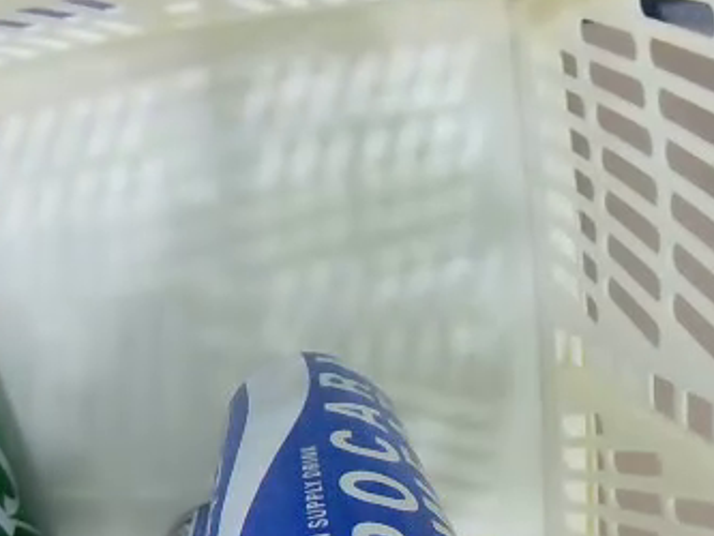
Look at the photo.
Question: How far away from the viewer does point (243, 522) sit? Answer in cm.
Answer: I'd estimate 12.7 cm.

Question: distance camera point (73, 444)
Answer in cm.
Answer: It's roughly 25.1 cm from the lens.

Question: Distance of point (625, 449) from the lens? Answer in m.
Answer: The depth is 0.206 m.

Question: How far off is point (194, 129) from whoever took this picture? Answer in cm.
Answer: The camera is 24.3 cm from point (194, 129).

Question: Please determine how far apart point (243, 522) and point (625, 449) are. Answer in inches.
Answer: Best guess: 4.9 in.

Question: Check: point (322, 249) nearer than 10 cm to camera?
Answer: no

